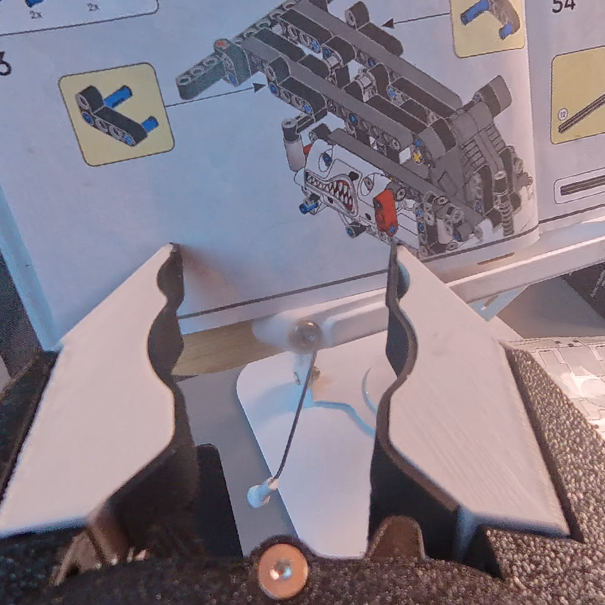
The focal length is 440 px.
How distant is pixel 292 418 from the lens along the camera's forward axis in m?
0.315

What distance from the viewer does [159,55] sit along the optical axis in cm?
13.0

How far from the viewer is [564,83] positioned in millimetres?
173

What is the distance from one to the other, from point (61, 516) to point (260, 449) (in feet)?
0.829

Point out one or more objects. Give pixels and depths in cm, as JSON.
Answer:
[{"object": "white stand", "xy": [337, 423], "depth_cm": 31.1}, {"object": "open instruction booklet", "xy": [224, 124], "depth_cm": 13.9}]

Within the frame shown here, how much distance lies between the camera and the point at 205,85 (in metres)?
0.135

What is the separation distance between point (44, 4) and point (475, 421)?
0.502 feet

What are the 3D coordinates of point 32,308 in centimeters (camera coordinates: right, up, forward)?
(-9.0, -0.2, 14.3)

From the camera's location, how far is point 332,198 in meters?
0.154

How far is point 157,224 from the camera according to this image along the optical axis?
0.142 metres

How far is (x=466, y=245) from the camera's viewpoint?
6.72 inches

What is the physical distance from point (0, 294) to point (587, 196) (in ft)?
5.982

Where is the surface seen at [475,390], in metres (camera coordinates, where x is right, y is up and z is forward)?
(0.032, -0.017, 0.083)

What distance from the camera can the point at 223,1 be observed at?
0.131m
